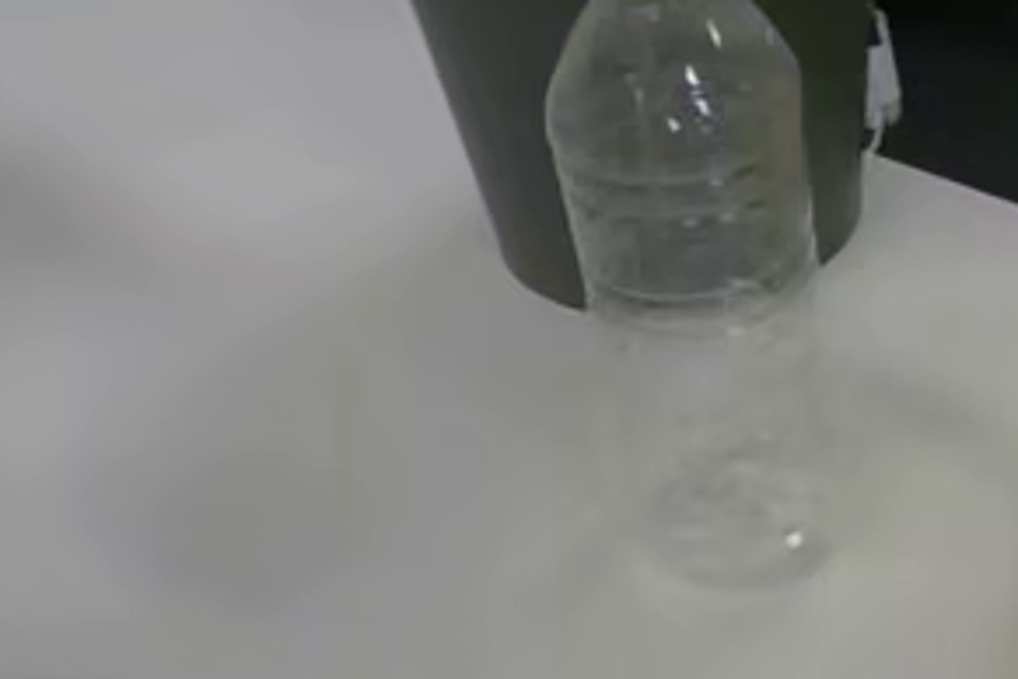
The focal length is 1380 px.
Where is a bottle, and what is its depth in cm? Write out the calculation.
Location: (673, 138)
Edges: (576, 239), (809, 217)
Size in the image = sqrt((809 - 576)^2 + (239 - 217)^2) = 234 px
Real size ≈ 6.1 cm
Distance from the camera = focal length * real size / size in the image = 1380 * 6.1 / 234 = 36.0 cm
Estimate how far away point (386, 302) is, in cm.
57.7
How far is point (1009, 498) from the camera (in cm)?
45.1
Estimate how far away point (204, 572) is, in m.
0.466
